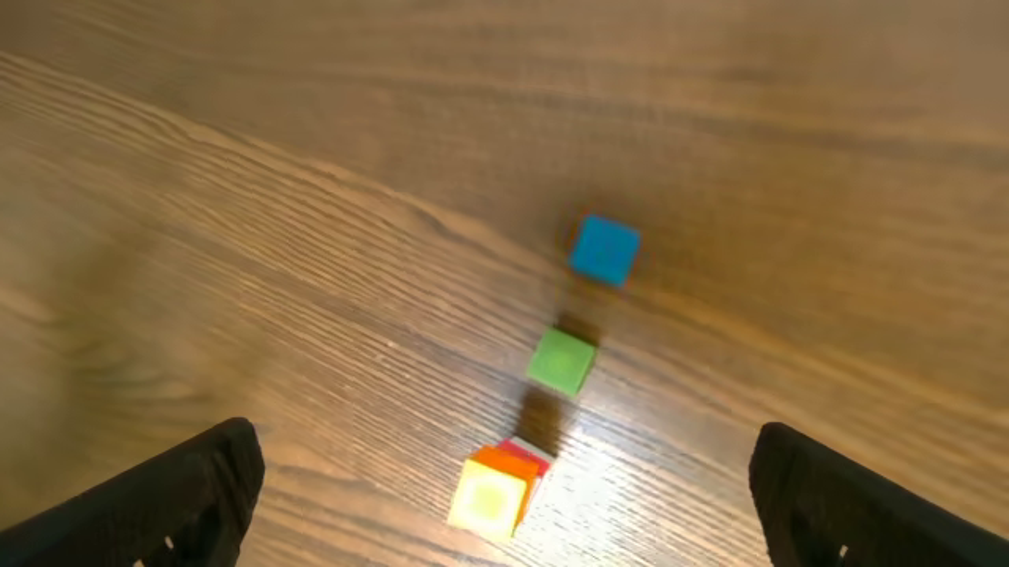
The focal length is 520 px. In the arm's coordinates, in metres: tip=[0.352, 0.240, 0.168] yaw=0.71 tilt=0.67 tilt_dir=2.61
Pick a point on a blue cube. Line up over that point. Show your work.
Blue cube: at (604, 249)
Going straight down, the gripper lands at: (587, 393)
Error right in the image ≈ 0.010 m
Error up in the image ≈ 0.072 m
Image right, in the arm's axes = (cos(yaw), sin(yaw)) = (cos(0.71), sin(0.71)) = (0.758, 0.652)
Image up, in the arm's axes = (-sin(yaw), cos(yaw)) = (-0.652, 0.758)
Move = error right · image right + error up · image up = 0.010 · (0.758, 0.652) + 0.072 · (-0.652, 0.758) = (-0.039, 0.061) m
Goal = tip + move = (0.352, 0.240) + (-0.039, 0.061) = (0.313, 0.301) m
Distance to move = √((-0.039)² + 0.061²) = 0.072 m
Already lined up (within 0.02 m)? 0.072 ≥ 0.02, so no
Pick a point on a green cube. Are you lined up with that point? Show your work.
Green cube: at (562, 361)
Going straight down, the gripper lands at: (587, 393)
Error right in the image ≈ -0.010 m
Error up in the image ≈ 0.016 m
Image right, in the arm's axes = (cos(yaw), sin(yaw)) = (cos(0.71), sin(0.71)) = (0.758, 0.652)
Image up, in the arm's axes = (-sin(yaw), cos(yaw)) = (-0.652, 0.758)
Move = error right · image right + error up · image up = -0.010 · (0.758, 0.652) + 0.016 · (-0.652, 0.758) = (-0.018, 0.006) m
Goal = tip + move = (0.352, 0.240) + (-0.018, 0.006) = (0.334, 0.246) m
Distance to move = √((-0.018)² + 0.006²) = 0.019 m
Lined up (within 0.02 m)? 0.019 < 0.02, so yes
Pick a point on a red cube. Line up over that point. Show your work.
Red cube: at (533, 457)
Going straight down, the gripper lands at: (587, 393)
Error right in the image ≈ -0.022 m
Error up in the image ≈ -0.029 m
Image right, in the arm's axes = (cos(yaw), sin(yaw)) = (cos(0.71), sin(0.71)) = (0.758, 0.652)
Image up, in the arm's axes = (-sin(yaw), cos(yaw)) = (-0.652, 0.758)
Move = error right · image right + error up · image up = -0.022 · (0.758, 0.652) + (-0.029) · (-0.652, 0.758) = (0.002, -0.036) m
Goal = tip + move = (0.352, 0.240) + (0.002, -0.036) = (0.354, 0.204) m
Distance to move = √(0.002² + (-0.036)²) = 0.036 m
Already lined up (within 0.02 m)? 0.036 ≥ 0.02, so no
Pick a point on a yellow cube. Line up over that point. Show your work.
Yellow cube: at (487, 495)
Going straight down, the gripper lands at: (587, 393)
Error right in the image ≈ -0.033 m
Error up in the image ≈ -0.038 m
Image right, in the arm's axes = (cos(yaw), sin(yaw)) = (cos(0.71), sin(0.71)) = (0.758, 0.652)
Image up, in the arm's axes = (-sin(yaw), cos(yaw)) = (-0.652, 0.758)
Move = error right · image right + error up · image up = -0.033 · (0.758, 0.652) + (-0.038) · (-0.652, 0.758) = (0.000, -0.050) m
Goal = tip + move = (0.352, 0.240) + (0.000, -0.050) = (0.352, 0.190) m
Distance to move = √(0.000² + (-0.050)²) = 0.050 m
Already lined up (within 0.02 m)? 0.050 ≥ 0.02, so no
